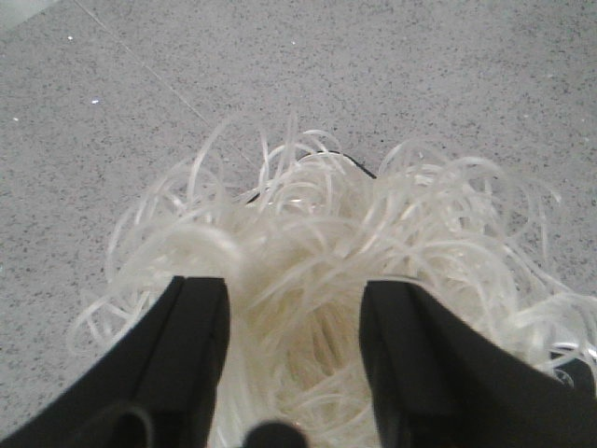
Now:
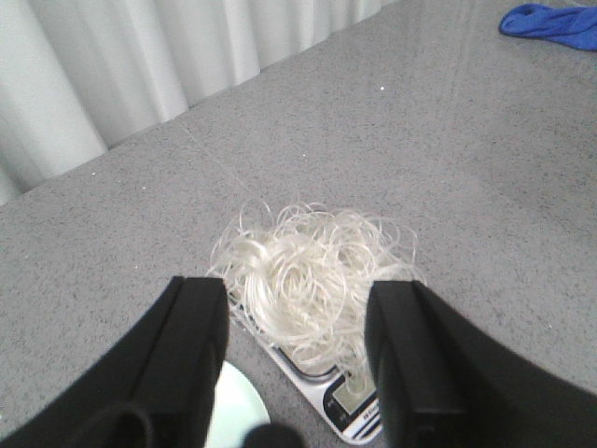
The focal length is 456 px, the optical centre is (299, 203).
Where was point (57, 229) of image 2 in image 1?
out of view
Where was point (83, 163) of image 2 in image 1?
out of view
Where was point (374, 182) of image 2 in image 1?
[423, 84]
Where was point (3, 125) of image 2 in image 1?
out of view
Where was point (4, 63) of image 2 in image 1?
out of view
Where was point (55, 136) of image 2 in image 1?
out of view
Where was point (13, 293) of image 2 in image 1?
out of view
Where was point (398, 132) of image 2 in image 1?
out of view
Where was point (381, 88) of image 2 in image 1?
out of view
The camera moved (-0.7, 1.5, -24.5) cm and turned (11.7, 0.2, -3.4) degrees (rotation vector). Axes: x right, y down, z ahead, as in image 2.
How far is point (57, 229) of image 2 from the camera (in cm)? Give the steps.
Same point in image 1: out of view, so can't triangulate
Depth ≈ 54.7 cm
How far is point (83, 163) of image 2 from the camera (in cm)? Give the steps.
Same point in image 1: out of view, so can't triangulate
Depth ≈ 62.1 cm
